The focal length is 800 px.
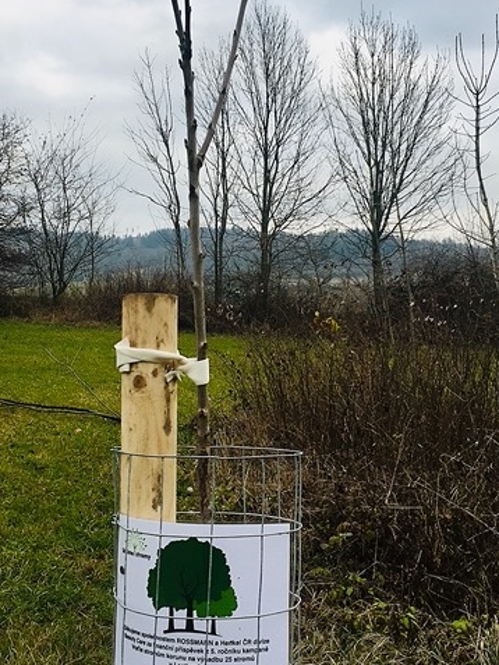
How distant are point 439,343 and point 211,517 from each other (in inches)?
147

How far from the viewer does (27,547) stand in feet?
15.6

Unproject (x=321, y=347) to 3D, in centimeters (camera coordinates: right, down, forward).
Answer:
(54, 11, 612)

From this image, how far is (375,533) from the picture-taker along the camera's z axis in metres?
4.28

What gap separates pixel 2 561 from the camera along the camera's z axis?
4.53 m

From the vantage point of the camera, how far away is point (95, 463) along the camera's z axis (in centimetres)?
654

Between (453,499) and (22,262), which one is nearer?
(453,499)

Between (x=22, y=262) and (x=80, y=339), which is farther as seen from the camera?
(x=22, y=262)

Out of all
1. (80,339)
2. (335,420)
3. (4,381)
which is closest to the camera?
(335,420)

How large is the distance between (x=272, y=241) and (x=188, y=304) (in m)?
8.23

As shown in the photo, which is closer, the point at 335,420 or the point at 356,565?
the point at 356,565

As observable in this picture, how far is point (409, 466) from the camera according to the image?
451cm

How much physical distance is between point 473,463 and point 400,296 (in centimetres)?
322

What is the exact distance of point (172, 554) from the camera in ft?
5.18

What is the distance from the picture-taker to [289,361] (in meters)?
6.00

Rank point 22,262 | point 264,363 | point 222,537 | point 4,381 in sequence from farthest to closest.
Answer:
point 22,262
point 4,381
point 264,363
point 222,537

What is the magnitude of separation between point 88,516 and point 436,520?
243cm

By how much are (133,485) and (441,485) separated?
3035 mm

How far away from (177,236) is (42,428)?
10.8 m

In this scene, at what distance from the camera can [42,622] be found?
153 inches

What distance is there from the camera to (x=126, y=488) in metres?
1.70

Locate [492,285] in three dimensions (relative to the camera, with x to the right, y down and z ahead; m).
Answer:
(1.98, -0.39, 6.60)

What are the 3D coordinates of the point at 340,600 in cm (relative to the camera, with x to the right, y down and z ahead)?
(45, 132, 401)
